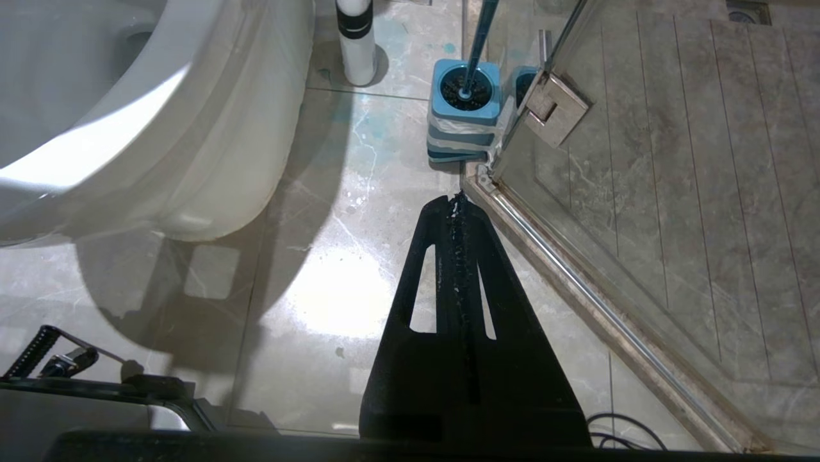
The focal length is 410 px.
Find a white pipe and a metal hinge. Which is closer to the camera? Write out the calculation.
White pipe: at (355, 38), depth ≈ 67.7 cm
Metal hinge: at (554, 106), depth ≈ 45.5 cm
Compare the depths: 45.5 < 67.7
Closer to the camera: metal hinge
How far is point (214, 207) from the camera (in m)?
0.499
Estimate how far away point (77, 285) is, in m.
0.657
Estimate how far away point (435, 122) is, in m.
0.629
